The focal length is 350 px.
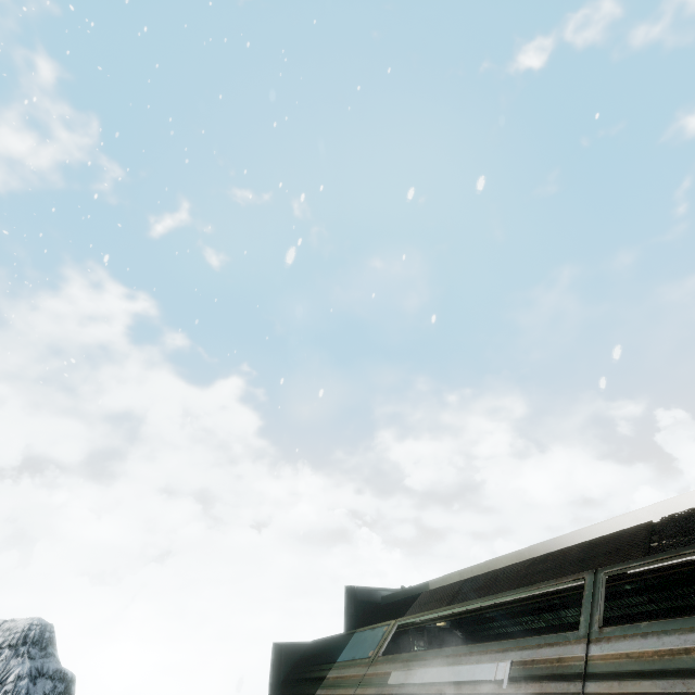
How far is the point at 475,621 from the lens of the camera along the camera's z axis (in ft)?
29.2

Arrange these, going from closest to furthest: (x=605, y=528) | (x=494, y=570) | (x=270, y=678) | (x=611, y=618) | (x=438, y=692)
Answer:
1. (x=438, y=692)
2. (x=605, y=528)
3. (x=494, y=570)
4. (x=611, y=618)
5. (x=270, y=678)

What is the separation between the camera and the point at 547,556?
548 cm

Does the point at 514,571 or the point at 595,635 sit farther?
the point at 514,571

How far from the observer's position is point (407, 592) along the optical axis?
840 cm

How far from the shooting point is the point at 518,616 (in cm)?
801

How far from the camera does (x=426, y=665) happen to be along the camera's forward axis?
418 centimetres

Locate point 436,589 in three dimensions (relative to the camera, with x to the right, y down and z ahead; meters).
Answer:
(1.87, 5.10, 7.34)

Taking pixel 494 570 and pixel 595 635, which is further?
pixel 494 570

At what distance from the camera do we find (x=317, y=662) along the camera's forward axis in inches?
261

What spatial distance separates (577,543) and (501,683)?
3.15m

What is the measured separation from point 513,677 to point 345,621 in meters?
6.76

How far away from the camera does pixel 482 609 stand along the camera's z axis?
5.09 metres

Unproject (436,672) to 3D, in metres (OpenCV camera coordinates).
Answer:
(1.00, 3.68, 3.93)

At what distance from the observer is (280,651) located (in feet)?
24.7

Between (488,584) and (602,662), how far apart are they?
12.2ft

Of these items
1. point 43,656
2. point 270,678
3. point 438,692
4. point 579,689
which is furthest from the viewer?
point 43,656

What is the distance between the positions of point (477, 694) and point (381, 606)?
6.29m

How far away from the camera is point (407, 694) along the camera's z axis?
4.00 meters

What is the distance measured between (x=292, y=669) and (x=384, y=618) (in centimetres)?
217

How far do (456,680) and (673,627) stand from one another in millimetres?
2200

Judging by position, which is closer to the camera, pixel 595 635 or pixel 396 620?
pixel 595 635

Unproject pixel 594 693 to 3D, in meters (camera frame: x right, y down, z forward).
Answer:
(1.79, 2.50, 2.51)
